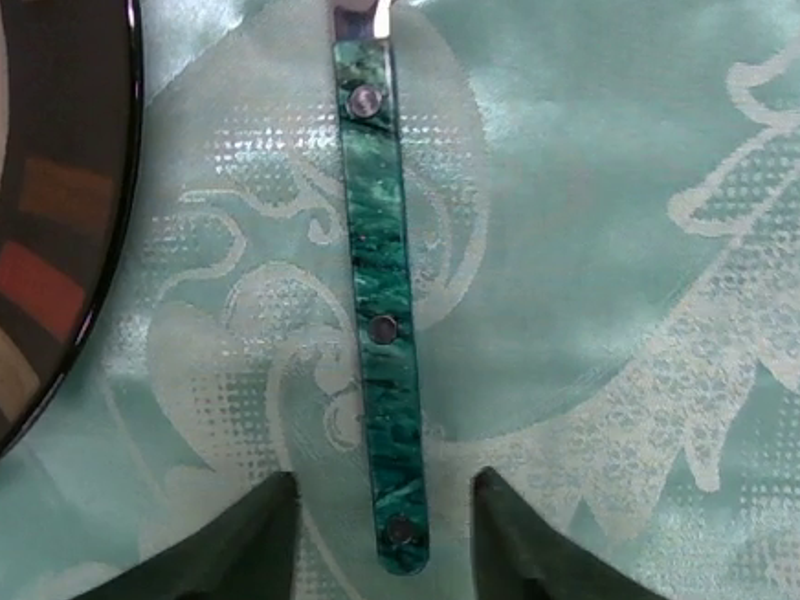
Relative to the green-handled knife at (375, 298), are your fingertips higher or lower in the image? Lower.
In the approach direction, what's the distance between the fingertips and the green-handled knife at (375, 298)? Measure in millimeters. About 32 mm.
